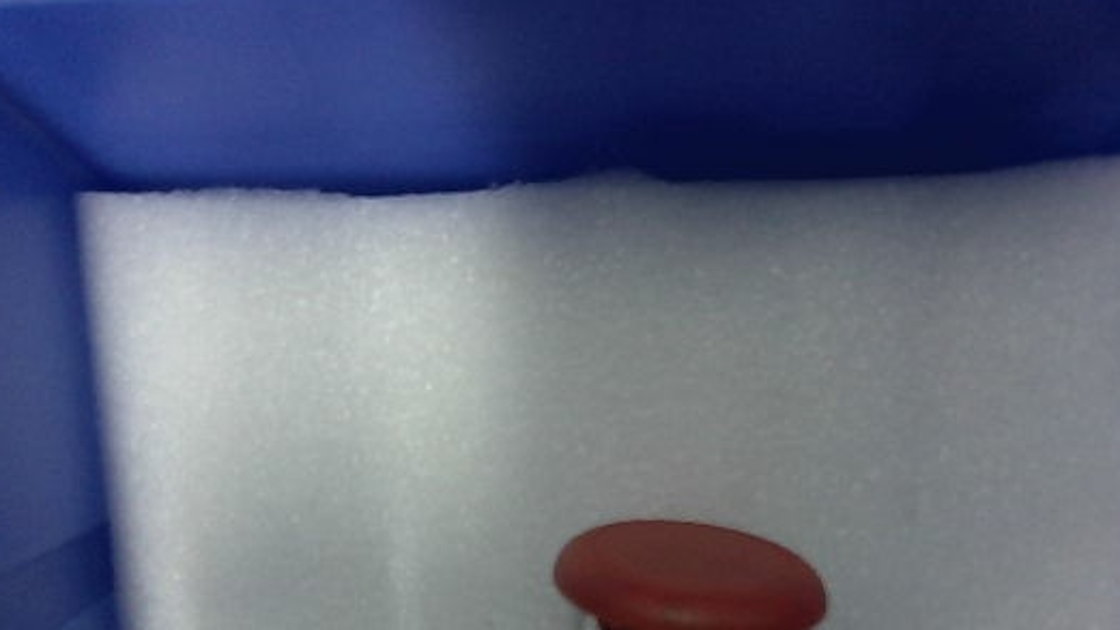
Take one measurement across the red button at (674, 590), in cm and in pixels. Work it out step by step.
Physical size ≈ 4.5 cm
Endpoints: (554, 572), (824, 614)
Apparent size = sqrt((824 - 554)^2 + (614 - 572)^2) = 273 px
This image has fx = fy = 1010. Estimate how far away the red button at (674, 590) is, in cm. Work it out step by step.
Depth = focal length * physical size / apparent size = 1010 * 4.5 / 273 = 16.6 cm
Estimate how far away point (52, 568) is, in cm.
17.1
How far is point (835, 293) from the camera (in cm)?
17.6
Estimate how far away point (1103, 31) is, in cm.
14.5
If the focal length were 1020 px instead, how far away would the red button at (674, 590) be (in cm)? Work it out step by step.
Depth = focal length * physical size / apparent size = 1020 * 4.5 / 273 = 16.8 cm
